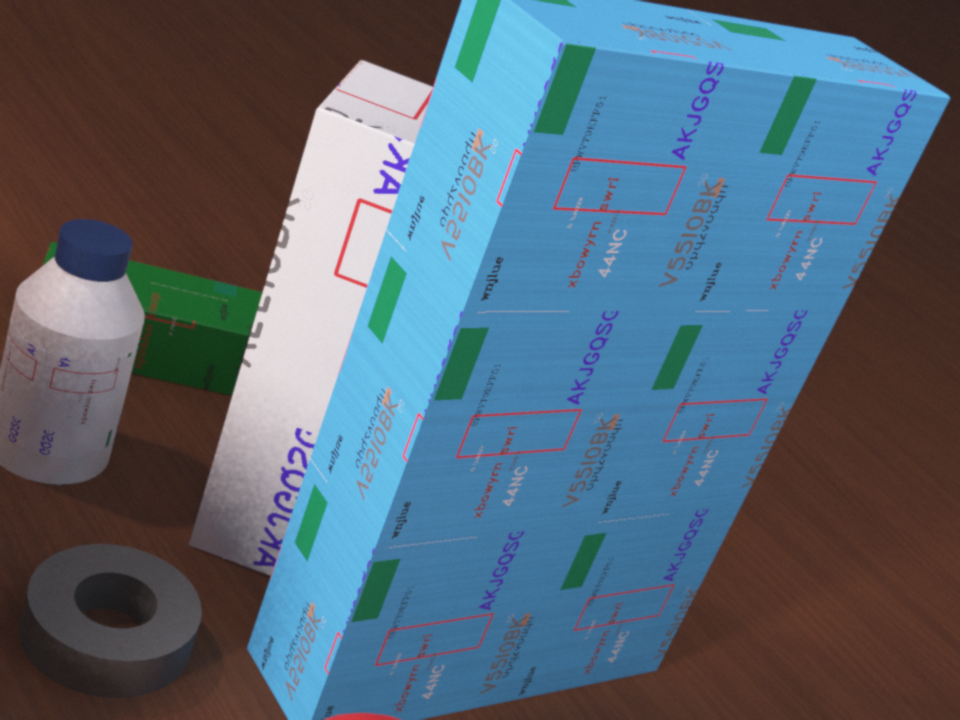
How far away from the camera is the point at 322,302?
56.8cm

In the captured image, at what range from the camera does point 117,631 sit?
544mm

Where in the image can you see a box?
(577, 347)

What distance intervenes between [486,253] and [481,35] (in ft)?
0.223

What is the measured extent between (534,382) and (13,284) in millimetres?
379

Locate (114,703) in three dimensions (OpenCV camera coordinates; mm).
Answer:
(-136, 128, 539)

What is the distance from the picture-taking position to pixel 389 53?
1.308 meters

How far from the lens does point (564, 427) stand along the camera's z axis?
52.3cm

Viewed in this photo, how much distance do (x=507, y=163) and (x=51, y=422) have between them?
0.903ft

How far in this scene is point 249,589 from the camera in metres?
0.619

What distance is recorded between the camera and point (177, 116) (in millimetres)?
1028

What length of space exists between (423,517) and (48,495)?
20.5 cm

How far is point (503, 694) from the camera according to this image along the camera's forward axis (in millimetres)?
606

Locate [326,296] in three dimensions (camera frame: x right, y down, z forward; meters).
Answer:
(-0.060, -0.025, 0.567)

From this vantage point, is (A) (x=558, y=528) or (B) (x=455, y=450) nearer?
(B) (x=455, y=450)

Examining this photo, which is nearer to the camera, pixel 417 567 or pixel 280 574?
pixel 417 567

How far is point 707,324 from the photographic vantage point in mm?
532

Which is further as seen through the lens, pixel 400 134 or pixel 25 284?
pixel 25 284
